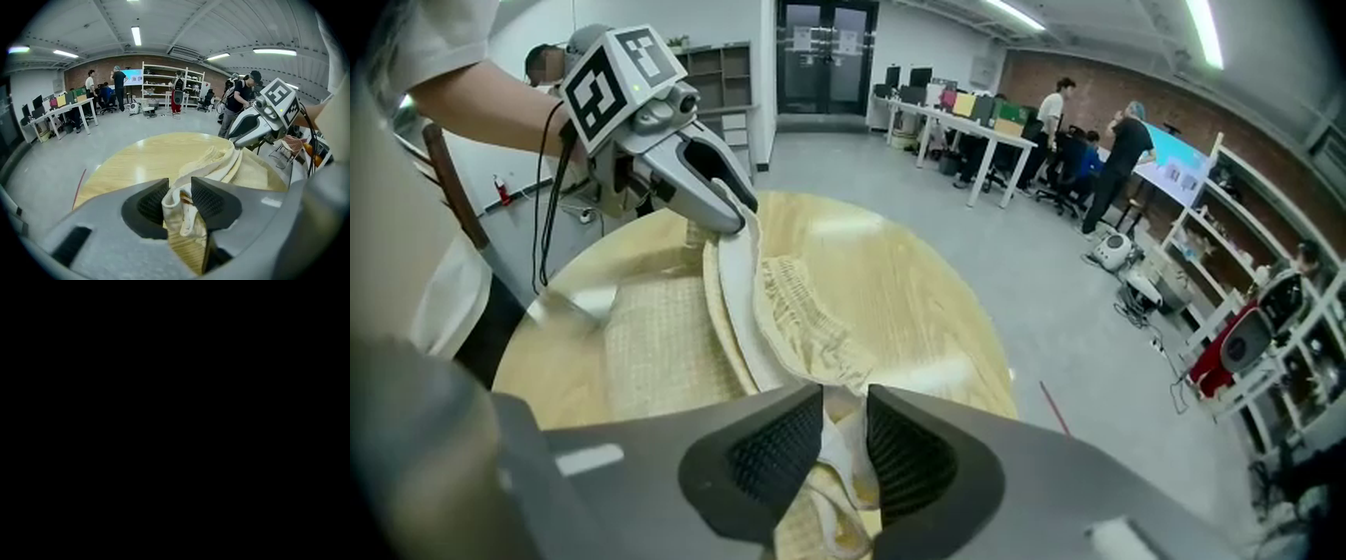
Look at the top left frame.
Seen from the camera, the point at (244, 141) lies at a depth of 0.17 meters.
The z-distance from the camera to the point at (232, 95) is 1.12 meters.
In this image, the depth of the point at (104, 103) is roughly 2.35 meters.
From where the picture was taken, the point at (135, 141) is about 1.45 meters away.
